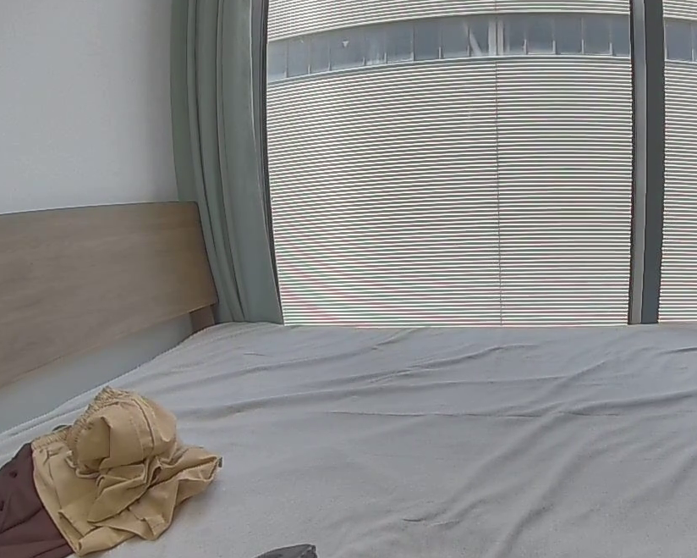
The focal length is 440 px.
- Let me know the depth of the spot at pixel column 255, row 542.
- It's about 536mm away.
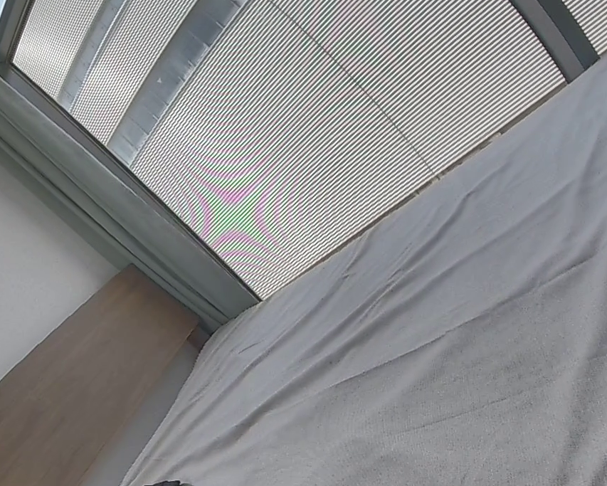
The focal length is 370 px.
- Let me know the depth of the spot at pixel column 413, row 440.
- It's about 388mm away.
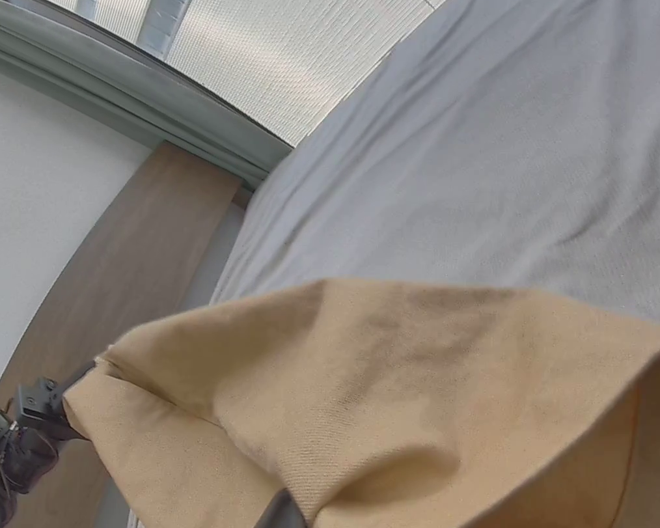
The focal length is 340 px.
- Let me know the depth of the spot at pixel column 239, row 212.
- It's about 1434mm away.
